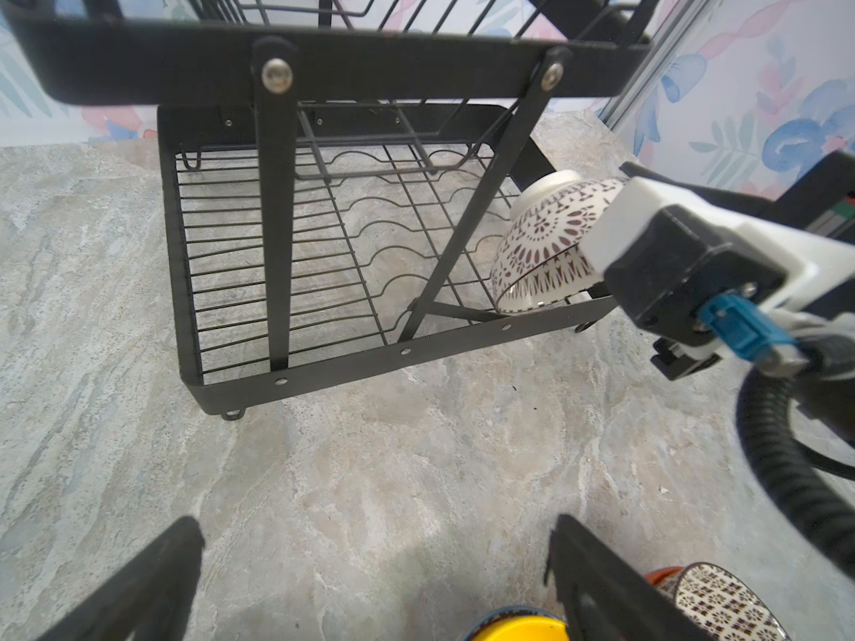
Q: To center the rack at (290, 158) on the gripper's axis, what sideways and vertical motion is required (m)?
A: Left by 0.027 metres, up by 0.081 metres.
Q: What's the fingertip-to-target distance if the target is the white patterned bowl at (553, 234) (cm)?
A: Roughly 18.0 centimetres.
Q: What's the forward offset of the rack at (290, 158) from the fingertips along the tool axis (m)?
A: Roughly 0.067 metres.
